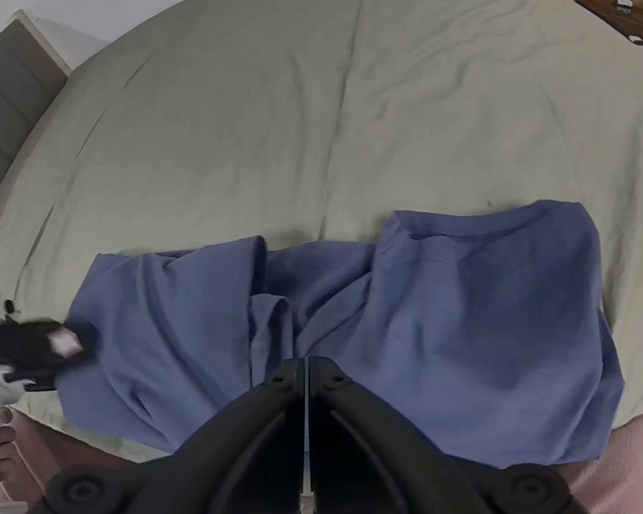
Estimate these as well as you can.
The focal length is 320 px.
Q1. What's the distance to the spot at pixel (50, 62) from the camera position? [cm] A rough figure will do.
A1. 76

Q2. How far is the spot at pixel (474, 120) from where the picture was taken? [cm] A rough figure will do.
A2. 26

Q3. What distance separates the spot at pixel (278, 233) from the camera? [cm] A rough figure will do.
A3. 26

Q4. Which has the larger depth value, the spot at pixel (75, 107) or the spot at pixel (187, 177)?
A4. spot at pixel (75, 107)

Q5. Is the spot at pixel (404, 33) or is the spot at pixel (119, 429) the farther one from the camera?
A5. spot at pixel (404, 33)

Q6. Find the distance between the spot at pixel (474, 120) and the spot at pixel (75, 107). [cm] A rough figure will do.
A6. 87

